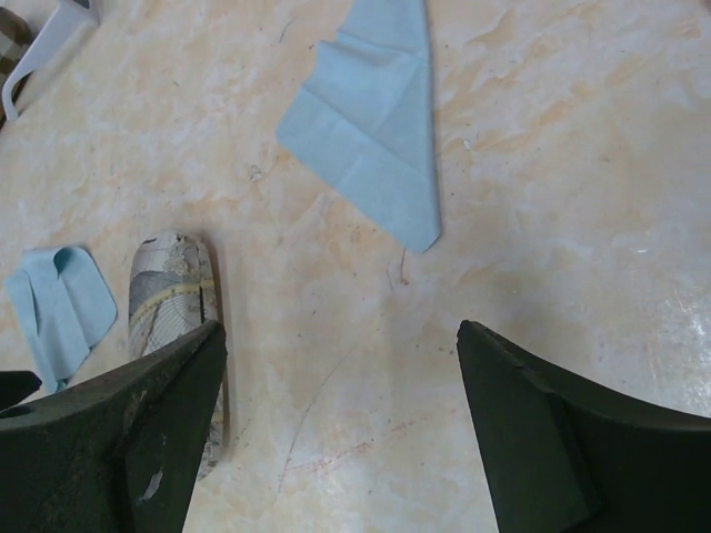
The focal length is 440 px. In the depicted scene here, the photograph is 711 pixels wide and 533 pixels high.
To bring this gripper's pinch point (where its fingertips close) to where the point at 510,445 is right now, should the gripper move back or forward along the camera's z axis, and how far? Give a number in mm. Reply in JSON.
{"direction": "back", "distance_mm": 45}

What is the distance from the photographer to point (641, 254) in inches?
7.38

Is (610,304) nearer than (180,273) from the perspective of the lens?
Yes

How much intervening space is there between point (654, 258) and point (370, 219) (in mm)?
138

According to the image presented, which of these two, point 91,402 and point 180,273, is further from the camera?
point 180,273

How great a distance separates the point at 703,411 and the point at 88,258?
1.351 ft

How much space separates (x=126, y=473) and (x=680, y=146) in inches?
9.05

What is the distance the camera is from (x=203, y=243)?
0.948 feet

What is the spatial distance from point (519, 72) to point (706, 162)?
0.09 metres

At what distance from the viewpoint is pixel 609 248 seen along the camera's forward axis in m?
0.19

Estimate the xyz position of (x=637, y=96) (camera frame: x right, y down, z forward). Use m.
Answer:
(0.127, -0.079, 0.194)

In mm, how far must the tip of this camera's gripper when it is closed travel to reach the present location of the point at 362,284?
98

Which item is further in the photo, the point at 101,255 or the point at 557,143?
the point at 101,255

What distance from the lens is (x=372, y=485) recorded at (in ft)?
0.76

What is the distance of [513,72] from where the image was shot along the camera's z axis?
0.22m

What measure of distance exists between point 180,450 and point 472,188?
0.585 feet

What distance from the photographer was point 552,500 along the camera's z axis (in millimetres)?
83

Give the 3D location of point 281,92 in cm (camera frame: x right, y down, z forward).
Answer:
(-4.9, -11.8, 28.7)

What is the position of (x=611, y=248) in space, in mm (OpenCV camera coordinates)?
(114, -10, 193)

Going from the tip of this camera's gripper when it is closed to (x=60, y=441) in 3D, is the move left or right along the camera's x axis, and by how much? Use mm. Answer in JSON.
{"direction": "left", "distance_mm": 39}

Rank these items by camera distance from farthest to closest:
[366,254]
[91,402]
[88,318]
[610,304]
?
[88,318] > [366,254] > [610,304] > [91,402]

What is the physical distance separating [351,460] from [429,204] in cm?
14.5

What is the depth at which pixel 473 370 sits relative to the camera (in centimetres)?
13.3

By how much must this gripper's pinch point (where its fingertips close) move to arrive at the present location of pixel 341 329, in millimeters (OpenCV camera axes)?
(-4, 13, 99)

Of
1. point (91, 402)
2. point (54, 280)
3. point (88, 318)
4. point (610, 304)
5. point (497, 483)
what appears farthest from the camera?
point (54, 280)

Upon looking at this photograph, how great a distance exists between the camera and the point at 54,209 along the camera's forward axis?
0.39 m

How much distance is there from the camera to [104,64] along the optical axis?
1.249 ft
